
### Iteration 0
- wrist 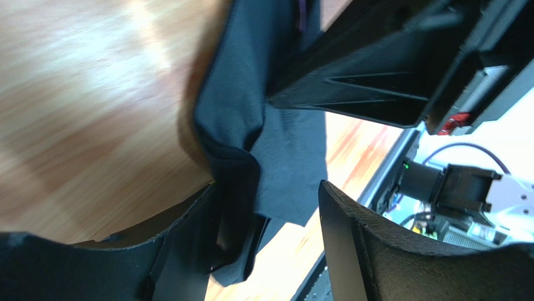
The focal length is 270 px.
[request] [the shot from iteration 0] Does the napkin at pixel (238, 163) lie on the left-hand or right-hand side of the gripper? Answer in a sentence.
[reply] The answer is left.

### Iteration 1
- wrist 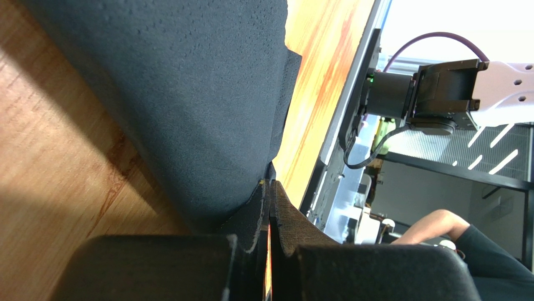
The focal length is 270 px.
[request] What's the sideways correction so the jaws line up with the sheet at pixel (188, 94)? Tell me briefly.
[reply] Maybe 21 millimeters to the left.
